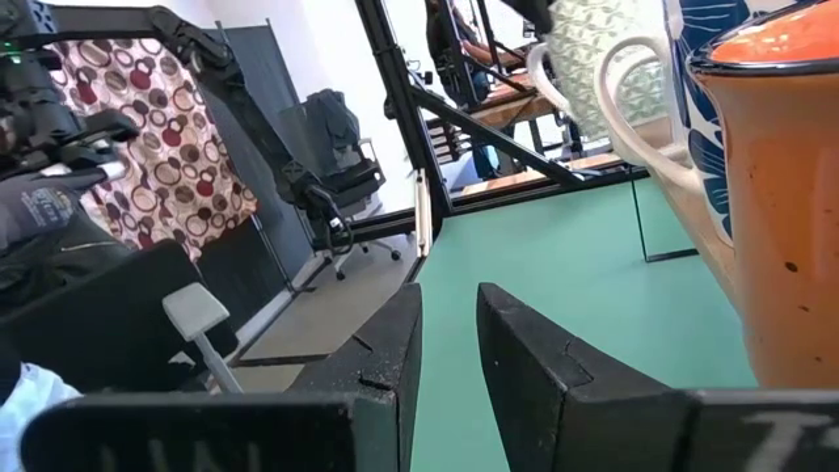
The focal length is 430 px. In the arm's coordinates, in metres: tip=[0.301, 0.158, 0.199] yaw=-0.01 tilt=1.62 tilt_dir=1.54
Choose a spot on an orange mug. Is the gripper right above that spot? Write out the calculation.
Orange mug: pixel (774, 197)
Where the gripper would land: below the image
Gap right in the image ≈ 0.066 m
Gap up in the image ≈ -0.017 m (measured parallel to the ground, though from here the point appears above the landing spot)
Image right, in the arm's axes = (cos(yaw), sin(yaw)) = (cos(-0.01), sin(-0.01)) = (1.000, -0.010)
Image up, in the arm's axes = (-sin(yaw), cos(yaw)) = (0.010, 1.000)
Move = gap right * image right + gap up * image up = 0.066 * (1.000, -0.010) + (-0.017) * (0.010, 1.000) = (0.066, -0.018) m
New position = tip + move = (0.301, 0.158) + (0.066, -0.018) = (0.367, 0.140) m
Distance to move = sqrt(0.066^2 + (-0.018)^2) = 0.068 m
Lined up (within 0.02 m)? 0.068 >= 0.02, so no
